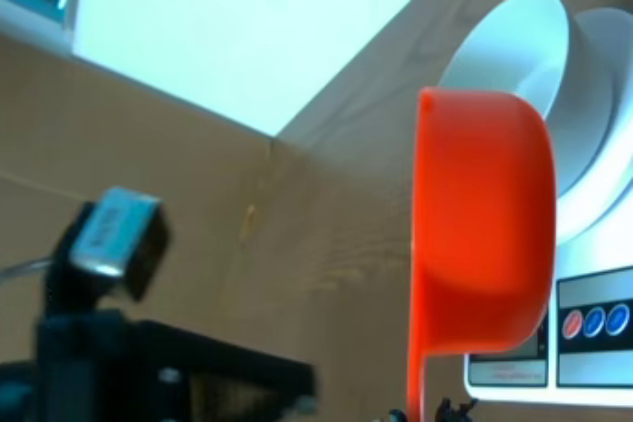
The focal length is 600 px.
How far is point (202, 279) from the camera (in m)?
1.01
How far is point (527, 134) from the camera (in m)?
0.10
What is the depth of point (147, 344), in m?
0.24
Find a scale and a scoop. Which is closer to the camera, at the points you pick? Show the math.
Scale: pixel (602, 72), depth ≈ 29.0 cm
Scoop: pixel (483, 171), depth ≈ 10.1 cm
Compare the depths: 10.1 < 29.0
Closer: scoop
